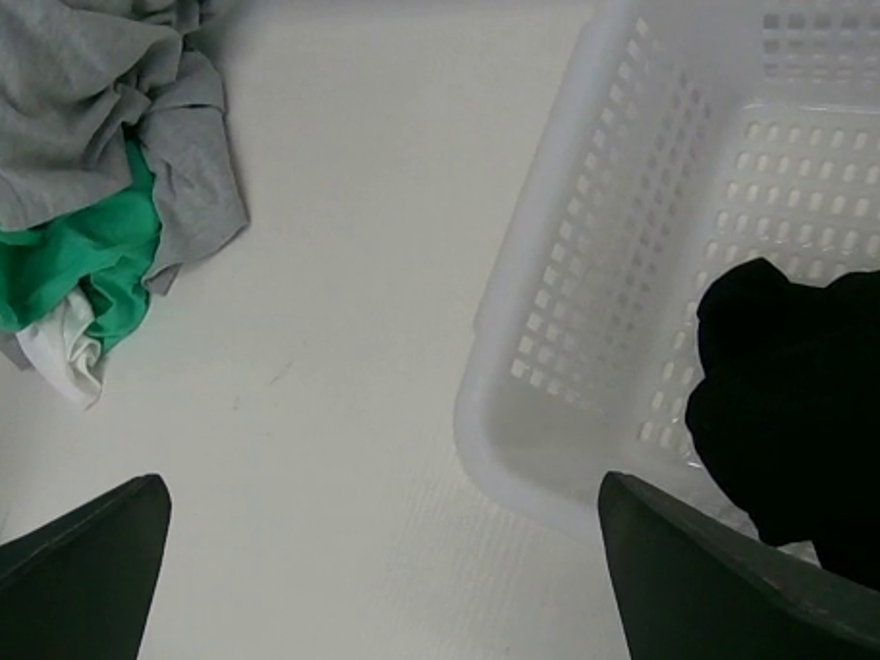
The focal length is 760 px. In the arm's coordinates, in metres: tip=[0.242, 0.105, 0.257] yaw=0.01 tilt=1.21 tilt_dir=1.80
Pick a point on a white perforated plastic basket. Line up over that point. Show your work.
White perforated plastic basket: at (581, 313)
Going straight down, the gripper lands at: (650, 560)
Gap right in the picture ≈ -0.007 m
Gap up in the picture ≈ 0.104 m
Picture right, in the arm's axes = (cos(yaw), sin(yaw)) = (cos(0.01), sin(0.01)) = (1.000, 0.010)
Picture up, in the arm's axes = (-sin(yaw), cos(yaw)) = (-0.010, 1.000)
Move = gap right × picture right + gap up × picture up = -0.007 × (1.000, 0.010) + 0.104 × (-0.010, 1.000) = (-0.008, 0.104) m
New position = tip + move = (0.242, 0.105) + (-0.008, 0.104) = (0.234, 0.209) m
Distance to move = √((-0.008)² + 0.104²) = 0.104 m
Already lined up (within 0.02 m)? 0.104 ≥ 0.02, so no
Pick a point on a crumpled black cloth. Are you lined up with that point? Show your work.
Crumpled black cloth: at (850, 371)
Going straight down, the gripper lands at: (650, 560)
Gap right in the picture ≈ 0.090 m
Gap up in the picture ≈ 0.055 m
Picture right, in the arm's axes = (cos(yaw), sin(yaw)) = (cos(0.01), sin(0.01)) = (1.000, 0.010)
Picture up, in the arm's axes = (-sin(yaw), cos(yaw)) = (-0.010, 1.000)
Move = gap right × picture right + gap up × picture up = 0.090 × (1.000, 0.010) + 0.055 × (-0.010, 1.000) = (0.089, 0.056) m
New position = tip + move = (0.242, 0.105) + (0.089, 0.056) = (0.331, 0.161) m
Distance to move = √(0.089² + 0.056²) = 0.105 m
Lined up (within 0.02 m)? 0.105 ≥ 0.02, so no
